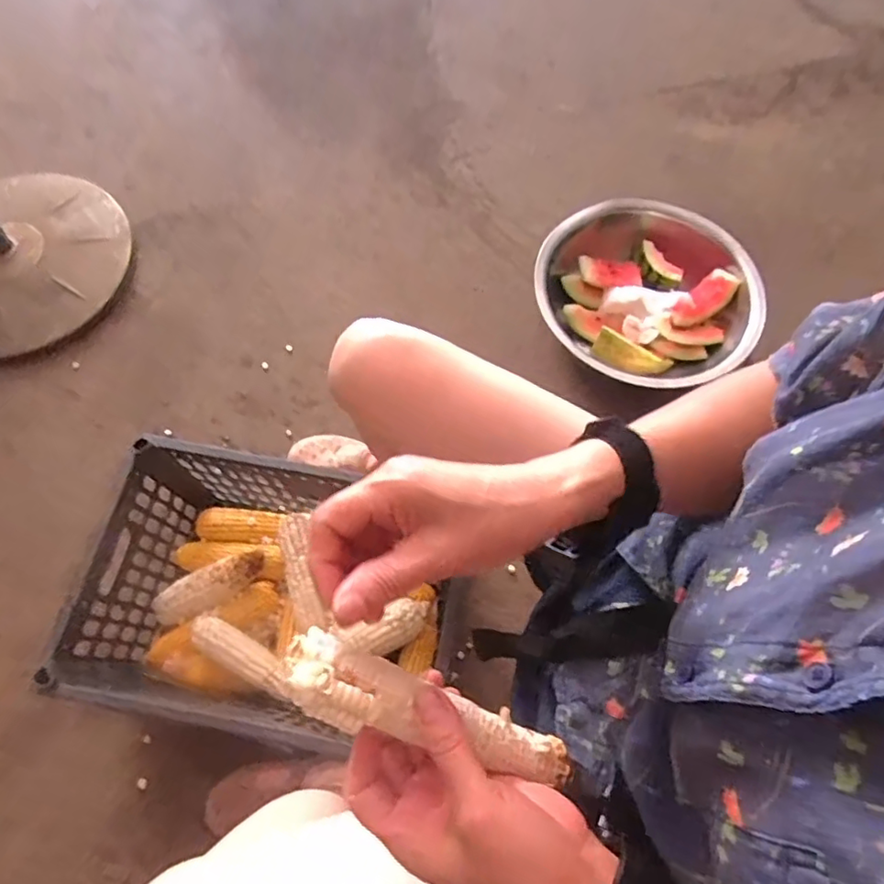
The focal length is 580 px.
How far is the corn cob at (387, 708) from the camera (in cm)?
31.6
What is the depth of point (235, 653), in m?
0.737
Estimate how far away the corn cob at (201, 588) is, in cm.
80.0
